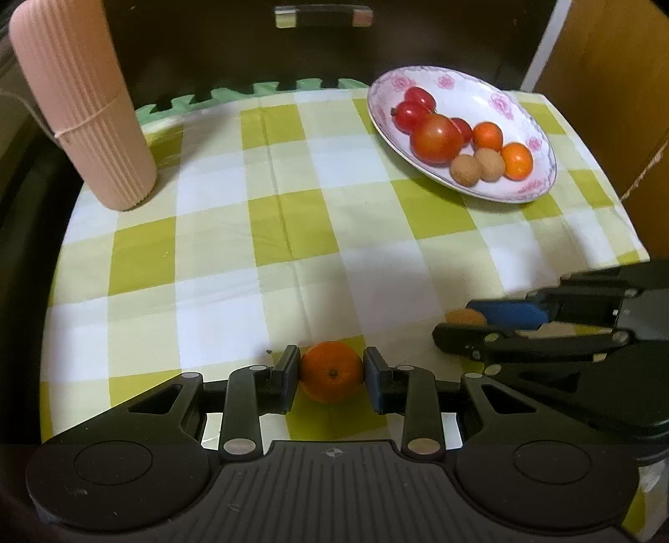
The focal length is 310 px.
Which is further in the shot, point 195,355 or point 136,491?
point 195,355

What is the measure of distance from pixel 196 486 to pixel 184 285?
6.52 inches

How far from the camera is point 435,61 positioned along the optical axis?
284mm

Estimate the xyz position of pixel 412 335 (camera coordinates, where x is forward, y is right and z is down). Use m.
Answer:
(0.190, 0.050, 0.034)

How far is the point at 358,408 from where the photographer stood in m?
0.168

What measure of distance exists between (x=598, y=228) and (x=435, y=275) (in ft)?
0.715

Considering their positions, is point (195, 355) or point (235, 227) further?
point (235, 227)

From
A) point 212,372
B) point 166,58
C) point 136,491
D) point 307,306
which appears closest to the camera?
point 136,491

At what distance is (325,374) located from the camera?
0.141 meters

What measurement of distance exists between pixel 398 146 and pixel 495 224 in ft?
0.333

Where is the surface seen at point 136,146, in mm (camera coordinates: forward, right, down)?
(178, -143, -98)

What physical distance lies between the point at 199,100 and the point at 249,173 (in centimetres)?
14.0

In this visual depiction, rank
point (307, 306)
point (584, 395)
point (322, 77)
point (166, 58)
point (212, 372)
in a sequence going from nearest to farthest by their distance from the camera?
point (584, 395) < point (212, 372) < point (307, 306) < point (166, 58) < point (322, 77)

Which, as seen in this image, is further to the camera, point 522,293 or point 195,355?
point 522,293

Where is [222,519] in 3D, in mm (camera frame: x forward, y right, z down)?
(39, -19, 40)

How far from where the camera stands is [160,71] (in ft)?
0.775

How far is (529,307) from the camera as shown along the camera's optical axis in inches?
5.89

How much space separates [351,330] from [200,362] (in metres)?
0.094

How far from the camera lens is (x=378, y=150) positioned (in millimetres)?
253

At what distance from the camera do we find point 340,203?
22.6 centimetres

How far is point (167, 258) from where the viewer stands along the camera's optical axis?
0.197m

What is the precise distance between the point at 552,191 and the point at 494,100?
116mm

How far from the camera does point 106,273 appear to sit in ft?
0.614
